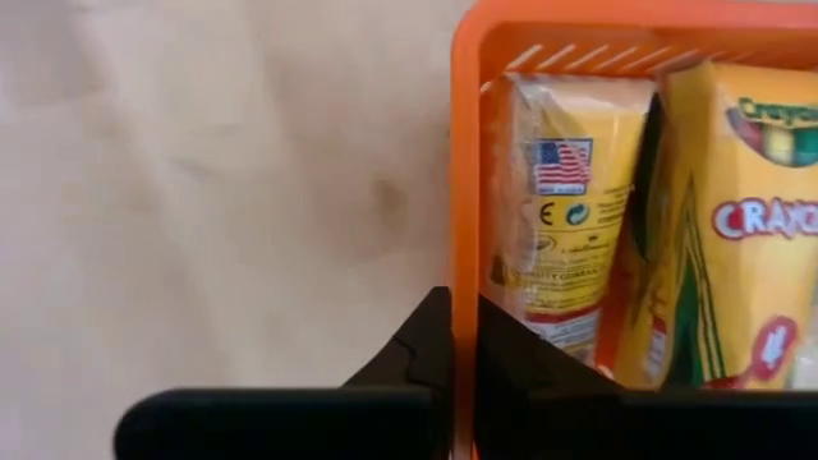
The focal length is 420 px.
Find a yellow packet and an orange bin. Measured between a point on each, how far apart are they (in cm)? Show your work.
Yellow packet: at (569, 120), depth ≈ 9.3 cm
Orange bin: at (580, 37), depth ≈ 8.2 cm
Offset in the image plane ≈ 1.4 cm
Depth offset = 9.3 - 8.2 = 1.1 cm
Total distance = √(offset in the image plane² + depth offset²) = √(1.4² + 1.1²) = 1.8 cm
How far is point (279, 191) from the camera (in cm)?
13.4
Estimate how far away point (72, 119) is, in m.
0.123
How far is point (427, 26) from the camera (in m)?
0.125
